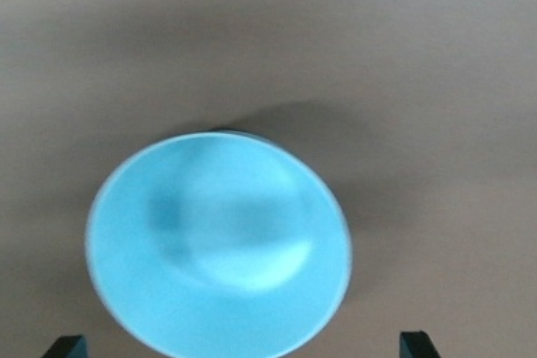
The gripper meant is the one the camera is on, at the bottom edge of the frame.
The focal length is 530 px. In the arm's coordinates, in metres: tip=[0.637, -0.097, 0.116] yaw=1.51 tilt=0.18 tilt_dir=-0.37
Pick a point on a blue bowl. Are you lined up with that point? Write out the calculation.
Blue bowl: at (219, 248)
Where the gripper would land: (269, 196)
Error right in the image: about -0.028 m
Error up in the image: about -0.031 m
Image right, in the arm's axes = (cos(yaw), sin(yaw)) = (cos(1.51), sin(1.51)) = (0.061, 0.998)
Image up, in the arm's axes = (-sin(yaw), cos(yaw)) = (-0.998, 0.061)
Move = error right * image right + error up * image up = -0.028 * (0.061, 0.998) + (-0.031) * (-0.998, 0.061) = (0.029, -0.030) m
Goal = tip + move = (0.637, -0.097) + (0.029, -0.030) = (0.666, -0.127) m
Distance to move = sqrt(0.029^2 + (-0.030)^2) = 0.042 m
Lined up (within 0.02 m)? 0.042 >= 0.02, so no
